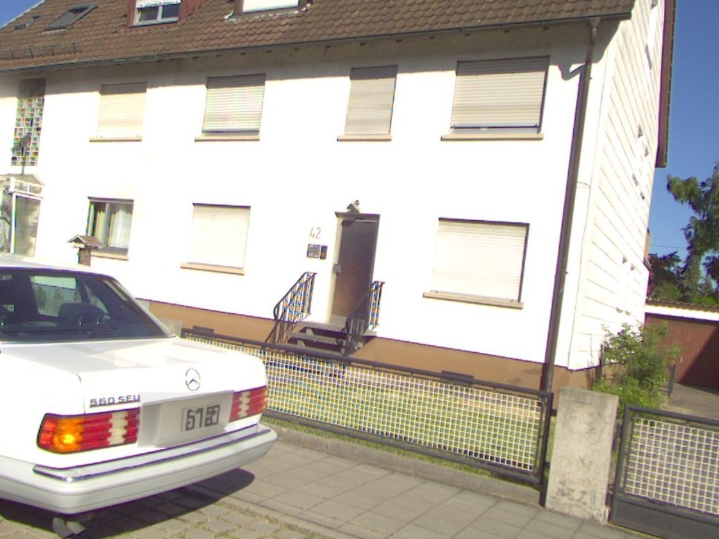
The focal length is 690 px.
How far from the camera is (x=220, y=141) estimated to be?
47.7 ft

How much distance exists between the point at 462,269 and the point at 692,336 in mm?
15029

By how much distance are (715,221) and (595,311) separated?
30.5m

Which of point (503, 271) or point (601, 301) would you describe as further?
point (601, 301)

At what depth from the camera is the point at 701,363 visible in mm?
23657

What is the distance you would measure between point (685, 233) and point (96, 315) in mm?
41265

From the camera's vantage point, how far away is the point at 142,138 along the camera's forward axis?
15.5 m

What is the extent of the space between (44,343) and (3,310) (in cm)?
27

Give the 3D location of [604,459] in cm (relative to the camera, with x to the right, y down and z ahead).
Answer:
(178, 135, 520)

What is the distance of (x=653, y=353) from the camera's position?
39.6 feet

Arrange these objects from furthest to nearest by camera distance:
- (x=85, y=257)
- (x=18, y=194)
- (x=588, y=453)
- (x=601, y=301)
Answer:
1. (x=18, y=194)
2. (x=85, y=257)
3. (x=601, y=301)
4. (x=588, y=453)

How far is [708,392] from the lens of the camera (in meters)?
22.1

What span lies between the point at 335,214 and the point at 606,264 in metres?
4.98

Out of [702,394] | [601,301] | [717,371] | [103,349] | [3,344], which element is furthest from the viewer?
[717,371]

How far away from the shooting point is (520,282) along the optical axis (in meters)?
11.6

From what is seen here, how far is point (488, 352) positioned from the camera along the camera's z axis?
11.7m

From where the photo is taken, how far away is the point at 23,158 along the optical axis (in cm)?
1738

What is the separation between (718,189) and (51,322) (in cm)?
4031

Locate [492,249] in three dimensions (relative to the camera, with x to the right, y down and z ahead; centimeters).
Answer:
(220, -32, 1190)

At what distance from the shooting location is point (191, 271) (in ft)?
47.9

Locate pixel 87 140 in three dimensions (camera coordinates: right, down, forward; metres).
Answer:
(-6.68, -3.04, 16.31)

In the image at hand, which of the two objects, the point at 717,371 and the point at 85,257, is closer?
the point at 85,257

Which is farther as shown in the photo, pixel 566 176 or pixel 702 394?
pixel 702 394
